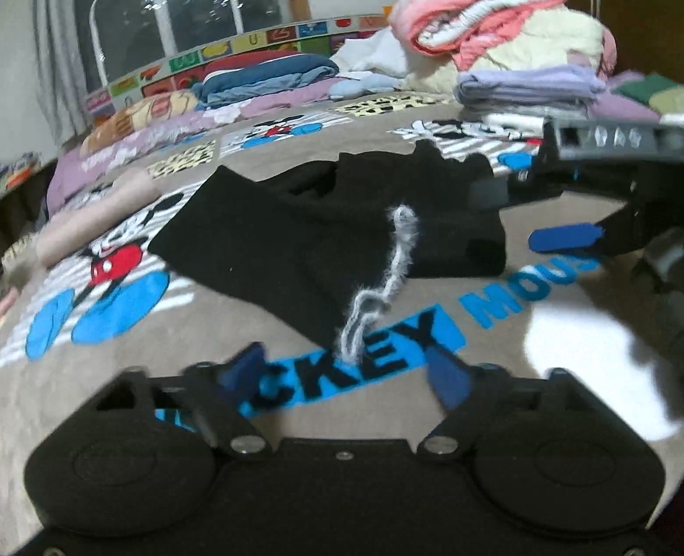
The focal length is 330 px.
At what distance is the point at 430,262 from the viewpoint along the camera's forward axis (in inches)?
7.90

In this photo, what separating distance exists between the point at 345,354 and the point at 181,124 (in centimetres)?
124.1

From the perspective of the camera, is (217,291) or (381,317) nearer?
(381,317)

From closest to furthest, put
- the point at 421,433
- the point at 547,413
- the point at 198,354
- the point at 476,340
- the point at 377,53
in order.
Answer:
1. the point at 547,413
2. the point at 421,433
3. the point at 476,340
4. the point at 198,354
5. the point at 377,53

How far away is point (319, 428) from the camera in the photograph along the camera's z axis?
13.8 centimetres

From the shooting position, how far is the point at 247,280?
22.0 cm

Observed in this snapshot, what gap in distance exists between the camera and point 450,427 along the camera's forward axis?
65 mm

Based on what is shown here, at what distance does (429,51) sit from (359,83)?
0.960 feet

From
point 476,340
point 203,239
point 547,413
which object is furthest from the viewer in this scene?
point 203,239

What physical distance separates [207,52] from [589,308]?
5.805ft

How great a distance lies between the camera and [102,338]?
0.205m

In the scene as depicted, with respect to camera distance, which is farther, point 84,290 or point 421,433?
point 84,290

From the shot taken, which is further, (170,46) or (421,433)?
(170,46)

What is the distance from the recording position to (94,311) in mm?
238

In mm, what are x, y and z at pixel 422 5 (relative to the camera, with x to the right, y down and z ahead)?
(236, -805, 690)

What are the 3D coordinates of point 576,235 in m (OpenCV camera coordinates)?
(0.159, -0.029, 0.178)

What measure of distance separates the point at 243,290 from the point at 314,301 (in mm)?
59

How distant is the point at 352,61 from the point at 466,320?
1.371 m

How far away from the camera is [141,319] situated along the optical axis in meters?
0.218

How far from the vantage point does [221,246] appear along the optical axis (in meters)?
0.243

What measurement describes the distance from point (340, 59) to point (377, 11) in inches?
23.43

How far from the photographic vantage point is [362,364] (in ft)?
0.537

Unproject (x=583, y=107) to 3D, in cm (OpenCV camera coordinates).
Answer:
(41.9, -29.4, 39.0)
